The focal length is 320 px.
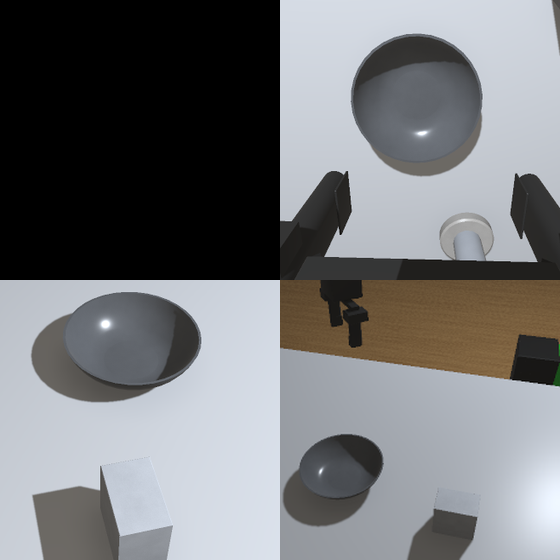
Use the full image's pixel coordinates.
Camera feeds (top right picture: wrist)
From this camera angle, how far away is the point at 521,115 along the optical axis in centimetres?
45.7

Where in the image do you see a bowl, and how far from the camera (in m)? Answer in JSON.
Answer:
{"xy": [416, 98], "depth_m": 0.443}

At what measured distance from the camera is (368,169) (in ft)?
1.604

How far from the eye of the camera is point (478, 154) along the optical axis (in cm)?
47.9

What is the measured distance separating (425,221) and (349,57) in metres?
0.286

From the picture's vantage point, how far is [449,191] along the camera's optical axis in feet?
1.652

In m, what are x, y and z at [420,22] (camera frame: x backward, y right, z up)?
(-0.412, 0.000, 0.148)

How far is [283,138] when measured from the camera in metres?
0.470

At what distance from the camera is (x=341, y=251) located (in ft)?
1.801

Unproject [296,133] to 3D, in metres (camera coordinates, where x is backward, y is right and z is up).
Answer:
(-0.467, -0.182, 0.009)

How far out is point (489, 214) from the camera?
0.520 meters

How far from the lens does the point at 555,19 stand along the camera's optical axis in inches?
16.15
